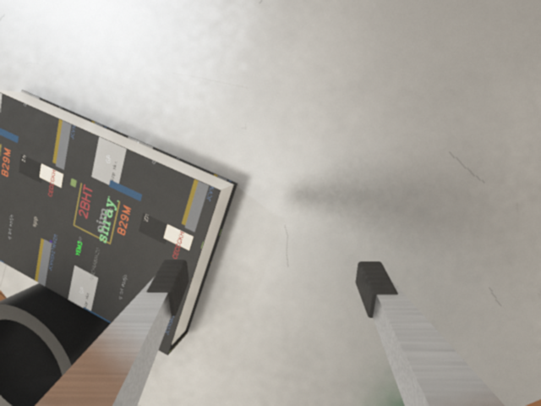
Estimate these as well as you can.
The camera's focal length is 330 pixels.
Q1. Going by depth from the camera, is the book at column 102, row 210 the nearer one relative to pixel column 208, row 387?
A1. yep

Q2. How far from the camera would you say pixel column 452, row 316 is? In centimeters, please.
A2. approx. 18.9 cm

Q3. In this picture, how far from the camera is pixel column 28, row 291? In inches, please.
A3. approx. 9.5 in

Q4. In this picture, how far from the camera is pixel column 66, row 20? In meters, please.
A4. approx. 0.218 m

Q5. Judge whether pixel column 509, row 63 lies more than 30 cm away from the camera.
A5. nope

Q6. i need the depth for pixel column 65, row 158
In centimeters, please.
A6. approx. 20.8 cm

